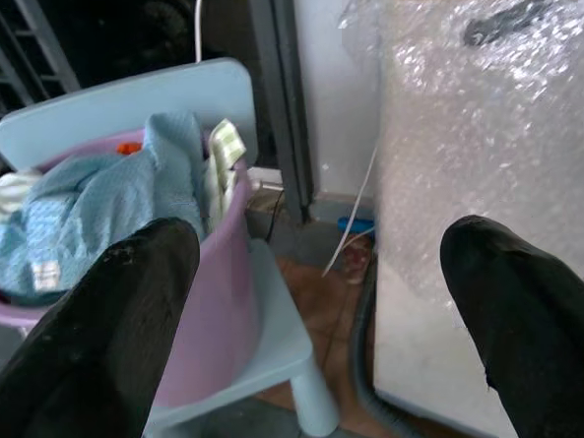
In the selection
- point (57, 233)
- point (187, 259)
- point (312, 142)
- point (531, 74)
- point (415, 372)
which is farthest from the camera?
point (312, 142)

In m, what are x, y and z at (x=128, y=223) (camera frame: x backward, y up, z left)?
(-0.389, -0.005, 0.158)

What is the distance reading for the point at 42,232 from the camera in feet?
1.22

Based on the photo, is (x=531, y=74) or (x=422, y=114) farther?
(x=422, y=114)

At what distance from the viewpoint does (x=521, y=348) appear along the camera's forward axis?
0.07m

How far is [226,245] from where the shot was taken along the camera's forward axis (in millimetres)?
374

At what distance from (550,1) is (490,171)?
0.379 ft

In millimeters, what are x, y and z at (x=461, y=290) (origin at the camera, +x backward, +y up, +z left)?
(-93, -17, -40)

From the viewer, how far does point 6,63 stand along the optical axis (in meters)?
1.03

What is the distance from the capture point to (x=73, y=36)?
1040mm

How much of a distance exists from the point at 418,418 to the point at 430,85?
27.77 inches

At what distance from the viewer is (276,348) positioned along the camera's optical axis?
22.84 inches

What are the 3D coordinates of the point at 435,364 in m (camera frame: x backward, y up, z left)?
(-0.554, -0.203, -0.200)

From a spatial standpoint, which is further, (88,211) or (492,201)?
(88,211)

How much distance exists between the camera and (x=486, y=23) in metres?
0.25

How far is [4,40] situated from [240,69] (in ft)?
2.74

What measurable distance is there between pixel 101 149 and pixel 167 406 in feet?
1.14

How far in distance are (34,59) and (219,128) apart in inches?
36.45

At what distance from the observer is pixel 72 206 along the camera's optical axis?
392 millimetres

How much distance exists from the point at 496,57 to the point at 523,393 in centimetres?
24.7

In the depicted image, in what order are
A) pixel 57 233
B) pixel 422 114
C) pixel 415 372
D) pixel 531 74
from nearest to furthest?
1. pixel 531 74
2. pixel 422 114
3. pixel 57 233
4. pixel 415 372

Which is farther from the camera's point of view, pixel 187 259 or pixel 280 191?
pixel 280 191

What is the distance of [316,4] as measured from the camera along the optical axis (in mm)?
798
